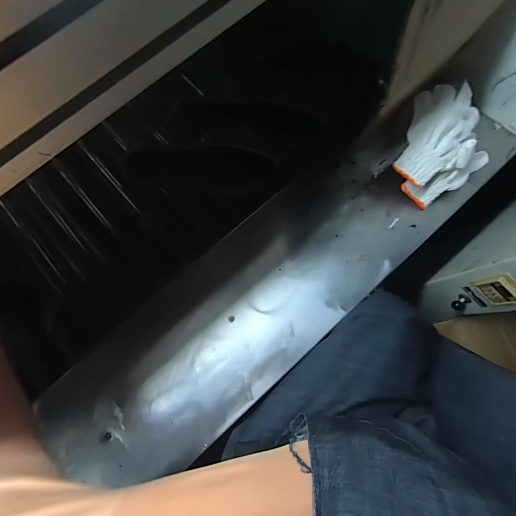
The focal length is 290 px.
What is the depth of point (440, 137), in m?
0.44
